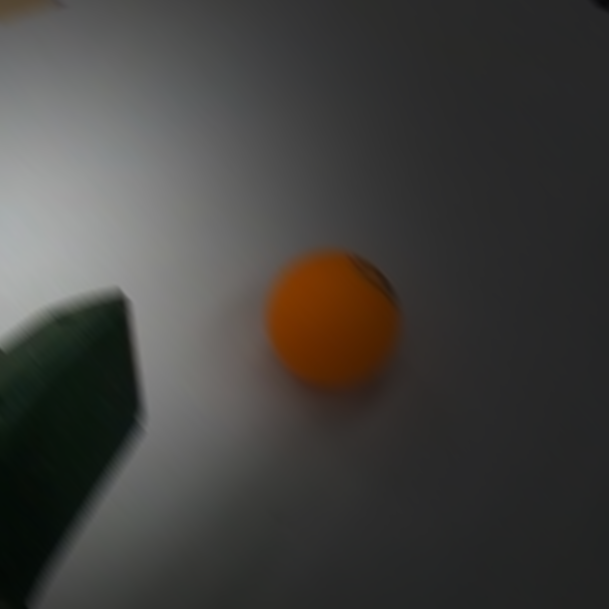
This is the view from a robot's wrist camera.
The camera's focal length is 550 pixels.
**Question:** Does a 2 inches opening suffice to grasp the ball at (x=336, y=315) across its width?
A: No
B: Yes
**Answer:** B: Yes

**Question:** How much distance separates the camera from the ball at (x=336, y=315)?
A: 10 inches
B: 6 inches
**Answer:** B: 6 inches

